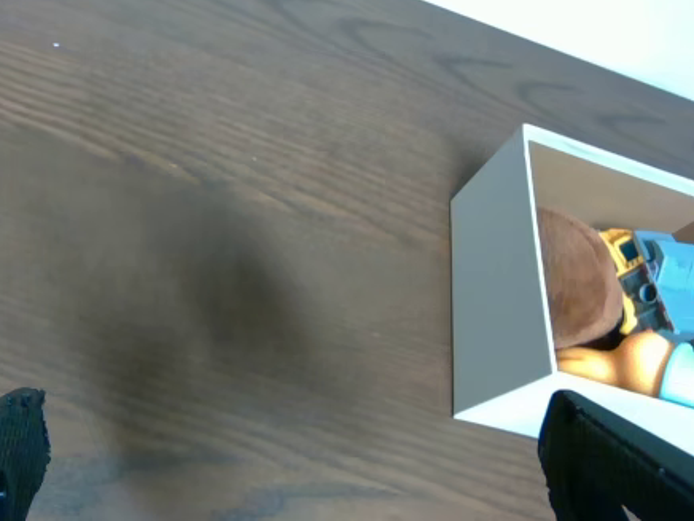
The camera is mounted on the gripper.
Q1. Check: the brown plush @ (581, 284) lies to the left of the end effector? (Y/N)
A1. N

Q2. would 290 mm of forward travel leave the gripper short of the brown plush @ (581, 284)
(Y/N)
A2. N

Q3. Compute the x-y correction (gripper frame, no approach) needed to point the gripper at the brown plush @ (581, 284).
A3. right: 186 mm / down: 98 mm

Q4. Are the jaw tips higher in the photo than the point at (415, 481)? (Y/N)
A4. Y

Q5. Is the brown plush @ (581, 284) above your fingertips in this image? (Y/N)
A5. Y

